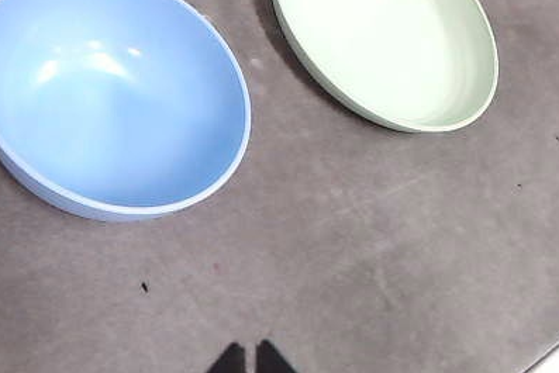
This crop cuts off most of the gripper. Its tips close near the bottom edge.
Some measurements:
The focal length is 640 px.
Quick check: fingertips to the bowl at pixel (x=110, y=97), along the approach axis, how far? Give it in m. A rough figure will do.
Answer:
0.25 meters from the fingertips.
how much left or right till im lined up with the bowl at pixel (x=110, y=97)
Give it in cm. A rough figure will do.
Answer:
Maybe 8 centimeters left.
